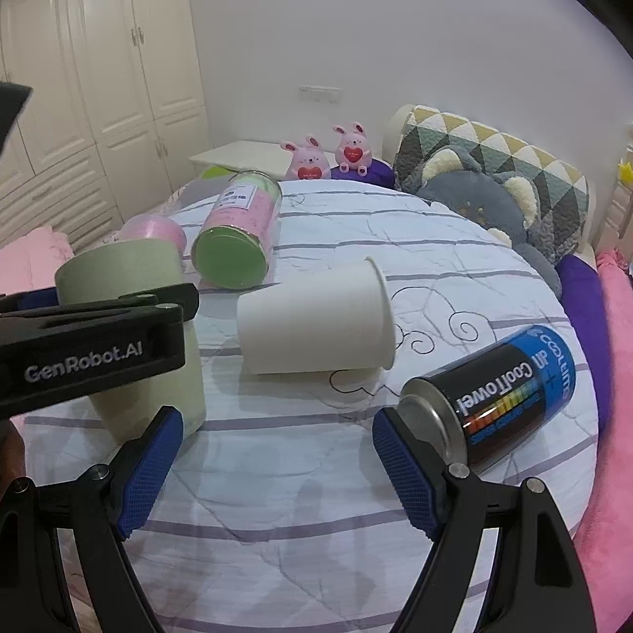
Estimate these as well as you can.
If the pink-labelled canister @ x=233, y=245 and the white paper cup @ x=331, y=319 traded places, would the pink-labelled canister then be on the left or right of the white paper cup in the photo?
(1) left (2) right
2
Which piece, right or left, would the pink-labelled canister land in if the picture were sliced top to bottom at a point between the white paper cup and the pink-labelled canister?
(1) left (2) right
1
